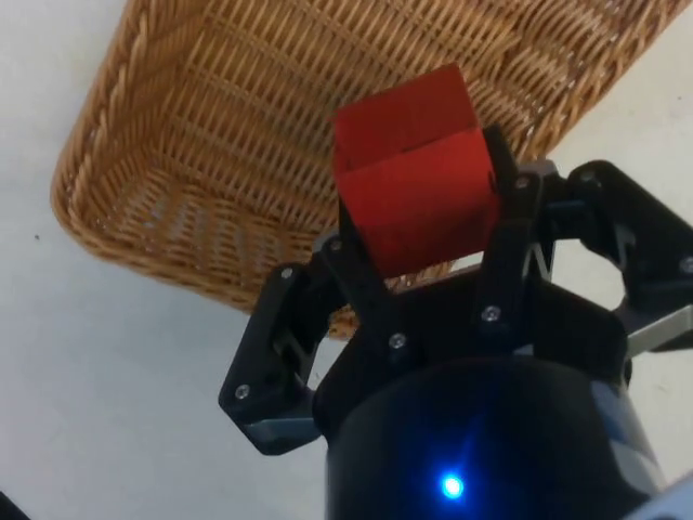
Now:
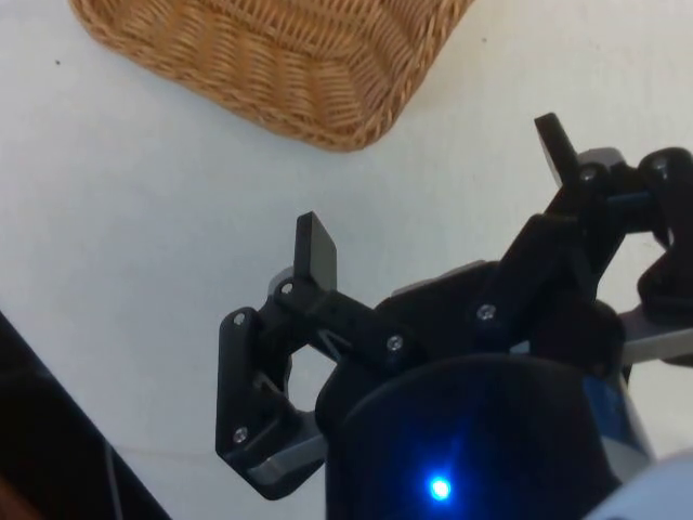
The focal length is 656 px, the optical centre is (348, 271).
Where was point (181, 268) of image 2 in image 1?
[170, 418]
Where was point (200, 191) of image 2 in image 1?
[193, 349]
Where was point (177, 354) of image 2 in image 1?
[164, 496]
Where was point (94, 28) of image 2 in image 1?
[85, 241]
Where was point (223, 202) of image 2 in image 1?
[218, 358]
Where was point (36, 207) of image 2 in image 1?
[10, 369]
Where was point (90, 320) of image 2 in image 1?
[70, 468]
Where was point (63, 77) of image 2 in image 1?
[42, 250]
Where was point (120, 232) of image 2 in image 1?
[104, 389]
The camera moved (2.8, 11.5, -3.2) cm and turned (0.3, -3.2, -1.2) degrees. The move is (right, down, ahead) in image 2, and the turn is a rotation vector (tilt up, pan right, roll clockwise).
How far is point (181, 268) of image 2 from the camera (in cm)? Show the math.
Same point in image 1: (170, 418)
Lens distortion: small
Without the rotation = (170, 418) rotated by (-0.3, 3.2, 1.2) degrees = (206, 416)
Parallax in y = 416 - 268 = 148 px
Pixels from centre = 416 - 271 = 145 px
Depth = (focal length * move down - pixels from centre * move ahead) / parallax = (656 * 11.5 - 145 * (-3.2)) / 148 = (7544 - (-464)) / 148 = 8008 / 148 = 54.1 cm
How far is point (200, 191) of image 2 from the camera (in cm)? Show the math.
Same point in image 1: (193, 349)
Lens distortion: small
Without the rotation = (193, 349) rotated by (-0.3, 3.2, 1.2) degrees = (230, 349)
Parallax in y = 349 - 191 = 158 px
Pixels from centre = 349 - 271 = 78 px
Depth = (focal length * move down - pixels from centre * move ahead) / parallax = (656 * 11.5 - 78 * (-3.2)) / 158 = (7544 - (-249.6)) / 158 = 7793.6 / 158 = 49.3 cm
